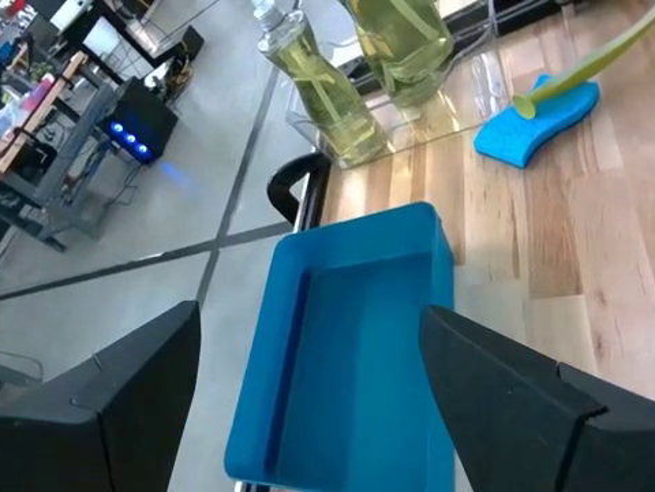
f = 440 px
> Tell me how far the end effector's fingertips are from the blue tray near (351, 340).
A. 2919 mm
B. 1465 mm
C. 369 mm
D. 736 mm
C
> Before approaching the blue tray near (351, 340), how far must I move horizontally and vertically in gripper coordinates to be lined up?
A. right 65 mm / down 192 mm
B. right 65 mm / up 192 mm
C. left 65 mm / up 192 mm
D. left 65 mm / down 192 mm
A
